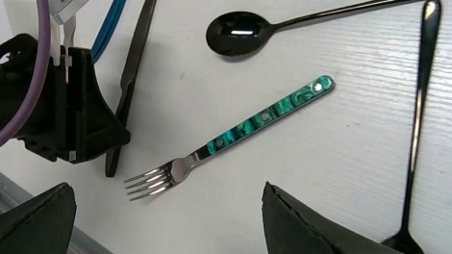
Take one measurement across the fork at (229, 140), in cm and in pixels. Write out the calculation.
Actual size ~ 21.1 cm
Edges: (128, 195), (334, 84)
Size in pixels = sqrt((334 - 128)**2 + (195 - 84)**2) = 234 px
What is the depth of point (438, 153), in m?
0.239
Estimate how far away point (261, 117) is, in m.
0.304
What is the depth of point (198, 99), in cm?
35.4
